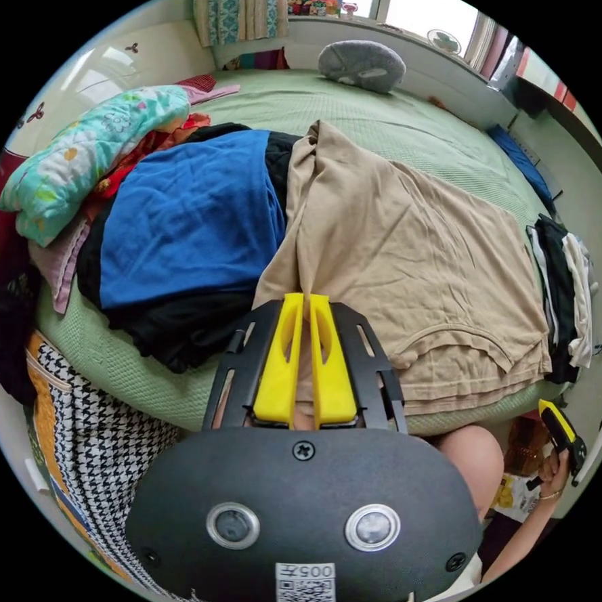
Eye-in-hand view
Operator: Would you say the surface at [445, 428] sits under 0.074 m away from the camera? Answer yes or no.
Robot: no
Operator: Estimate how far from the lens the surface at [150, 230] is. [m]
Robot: 0.162 m
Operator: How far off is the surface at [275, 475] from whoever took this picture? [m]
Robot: 0.039 m
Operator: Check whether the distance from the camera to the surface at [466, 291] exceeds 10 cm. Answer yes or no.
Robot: yes
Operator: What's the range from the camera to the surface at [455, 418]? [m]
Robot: 0.166 m
